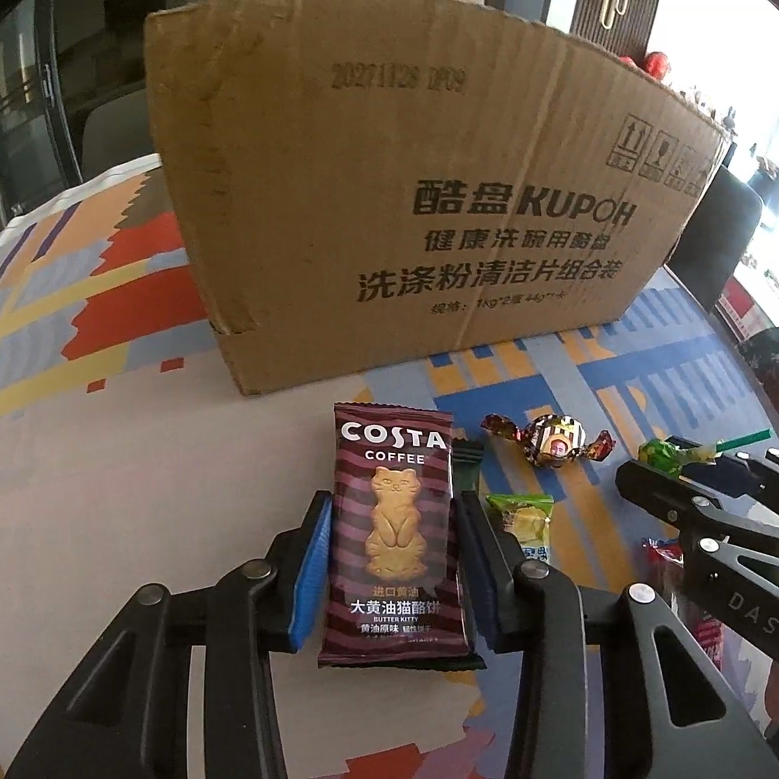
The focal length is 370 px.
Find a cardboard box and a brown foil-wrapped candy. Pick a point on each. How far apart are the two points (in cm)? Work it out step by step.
Cardboard box: at (390, 180), depth: about 8.6 cm
Brown foil-wrapped candy: at (553, 439), depth: about 14.0 cm
Difference in the image plane: about 9.9 cm
Depth difference = 14.0 - 8.6 = 5.4 cm
Distance = sqrt(difference in the image plane^2 + depth difference^2) = sqrt(9.9^2 + 5.4^2) = 11.3 cm
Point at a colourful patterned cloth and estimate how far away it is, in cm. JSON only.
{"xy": [94, 455], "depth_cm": 13.1}
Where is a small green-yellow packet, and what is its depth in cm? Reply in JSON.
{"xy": [527, 515], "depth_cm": 12.5}
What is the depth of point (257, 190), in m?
0.08
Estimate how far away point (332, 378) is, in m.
0.16
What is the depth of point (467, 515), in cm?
10.6
